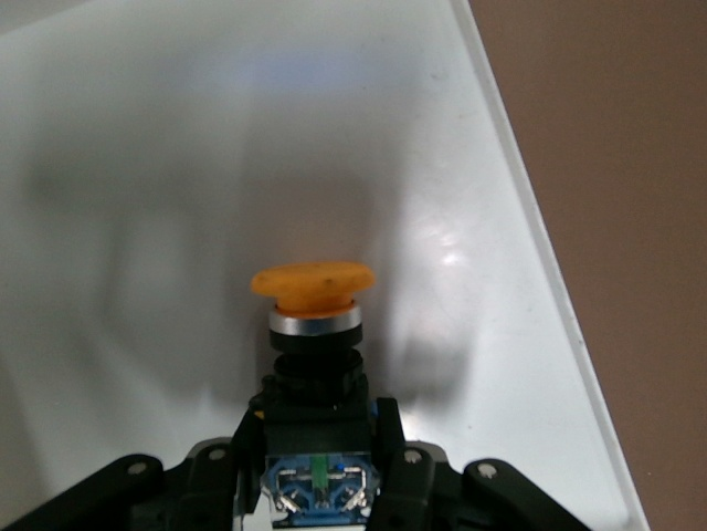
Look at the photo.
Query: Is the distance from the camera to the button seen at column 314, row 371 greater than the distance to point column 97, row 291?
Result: No.
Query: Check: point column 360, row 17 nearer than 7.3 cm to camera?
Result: No.
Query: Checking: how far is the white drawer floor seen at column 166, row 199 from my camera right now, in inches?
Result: About 6.0 in.
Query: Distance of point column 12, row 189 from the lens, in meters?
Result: About 0.152 m.
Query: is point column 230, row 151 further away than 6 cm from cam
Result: Yes.
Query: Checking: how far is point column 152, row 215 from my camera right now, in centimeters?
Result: About 15.3 cm.
